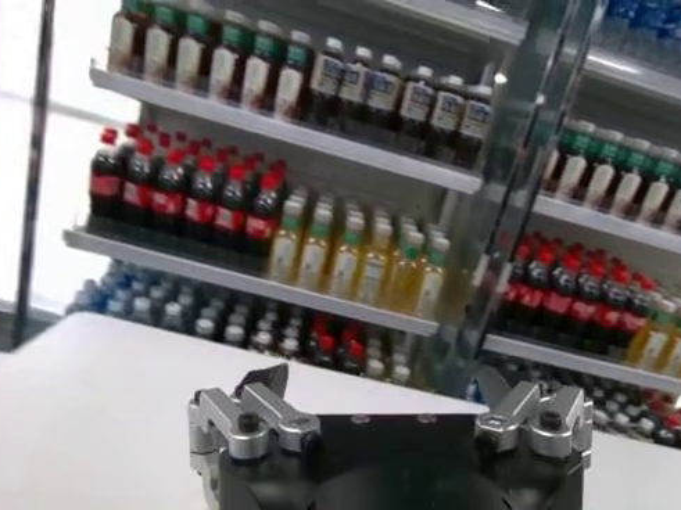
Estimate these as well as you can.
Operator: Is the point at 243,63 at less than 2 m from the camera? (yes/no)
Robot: Yes
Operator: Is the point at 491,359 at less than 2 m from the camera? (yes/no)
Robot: Yes
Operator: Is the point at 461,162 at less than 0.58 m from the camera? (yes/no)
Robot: No
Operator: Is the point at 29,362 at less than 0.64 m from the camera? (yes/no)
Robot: Yes
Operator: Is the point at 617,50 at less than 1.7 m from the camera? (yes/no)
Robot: Yes
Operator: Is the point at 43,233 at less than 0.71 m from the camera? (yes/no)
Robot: No
